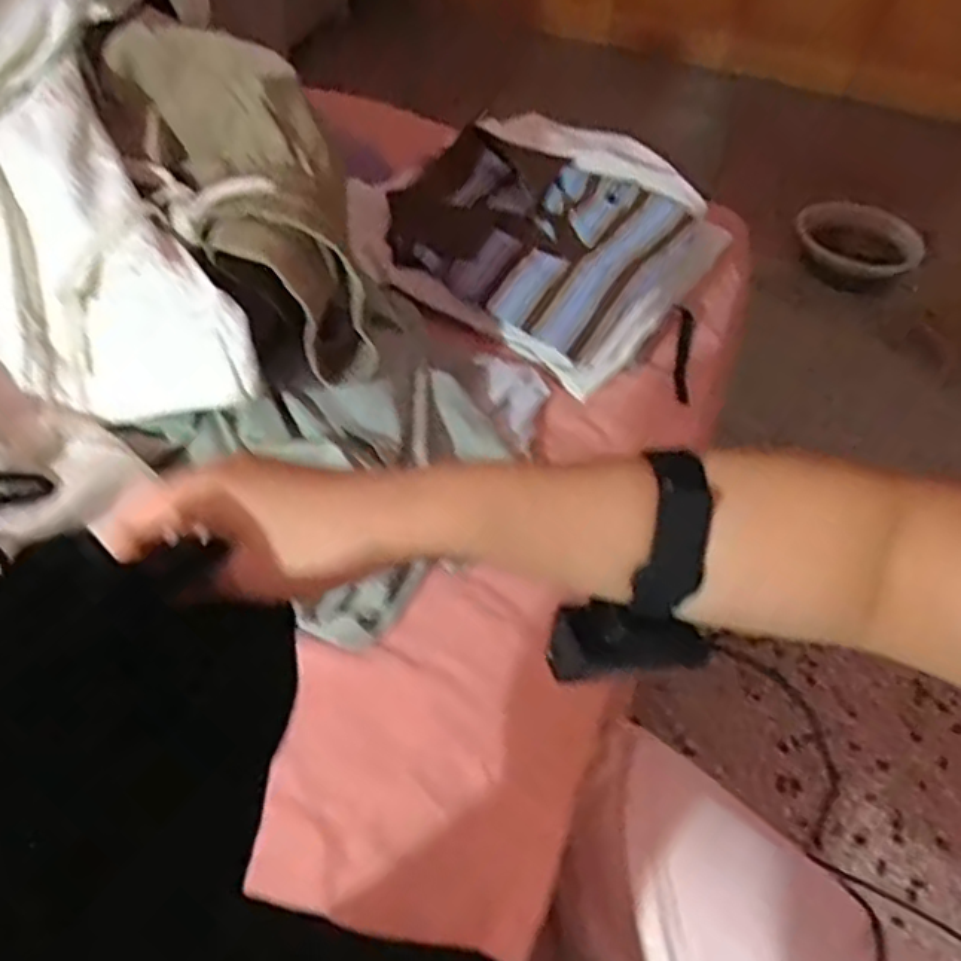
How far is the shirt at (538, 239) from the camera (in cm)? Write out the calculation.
Opposite edges: (434, 159), (649, 339)
Actual size ≈ 28.3 cm
Apparent size = √((649 − 434)² + (339 − 159)²) = 280 px
Focal length ≈ 880 px
Depth = focal length × actual size ÷ apparent size = 880 × 28.3 ÷ 280 = 88.9 cm
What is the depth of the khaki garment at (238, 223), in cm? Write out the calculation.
Opposite edges: (157, 22), (339, 383)
Actual size ≈ 30.6 cm
Apparent size = √((339 − 157)² + (383 − 22)²) = 404 px
Depth = focal length × actual size ÷ apparent size = 880 × 30.6 ÷ 404 = 66.7 cm
